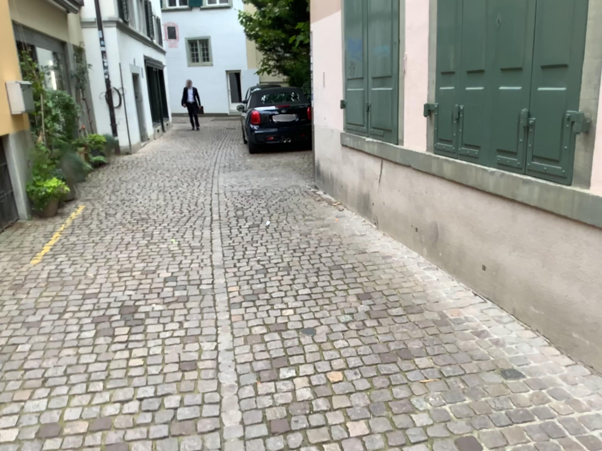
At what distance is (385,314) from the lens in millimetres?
3141

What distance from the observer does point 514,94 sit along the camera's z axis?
9.05ft

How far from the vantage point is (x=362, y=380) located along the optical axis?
2.47 m

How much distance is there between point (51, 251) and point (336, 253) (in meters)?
2.70

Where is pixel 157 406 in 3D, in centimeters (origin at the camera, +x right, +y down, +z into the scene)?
(-66, 86, 234)

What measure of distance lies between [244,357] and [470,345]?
4.10 feet

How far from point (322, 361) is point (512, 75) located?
1906 mm

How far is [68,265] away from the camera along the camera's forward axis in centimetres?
425

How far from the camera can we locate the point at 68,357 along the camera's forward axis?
2.77 metres

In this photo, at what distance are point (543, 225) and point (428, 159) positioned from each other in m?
1.31

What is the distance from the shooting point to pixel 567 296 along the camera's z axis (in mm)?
2523

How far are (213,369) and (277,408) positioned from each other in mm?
499

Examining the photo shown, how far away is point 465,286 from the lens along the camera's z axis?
135 inches

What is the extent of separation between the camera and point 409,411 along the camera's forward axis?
87.4 inches

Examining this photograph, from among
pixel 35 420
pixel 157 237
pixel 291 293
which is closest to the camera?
pixel 35 420

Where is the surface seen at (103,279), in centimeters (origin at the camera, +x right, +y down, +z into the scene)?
(-152, 42, 389)

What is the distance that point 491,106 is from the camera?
2977mm

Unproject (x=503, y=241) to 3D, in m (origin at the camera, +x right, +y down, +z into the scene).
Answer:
(1.26, 0.10, 3.00)

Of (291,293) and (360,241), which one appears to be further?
(360,241)

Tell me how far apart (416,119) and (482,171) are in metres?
1.00

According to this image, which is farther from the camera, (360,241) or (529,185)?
(360,241)

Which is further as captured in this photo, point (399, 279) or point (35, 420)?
point (399, 279)

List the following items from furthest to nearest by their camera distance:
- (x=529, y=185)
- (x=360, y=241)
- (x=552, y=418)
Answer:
1. (x=360, y=241)
2. (x=529, y=185)
3. (x=552, y=418)
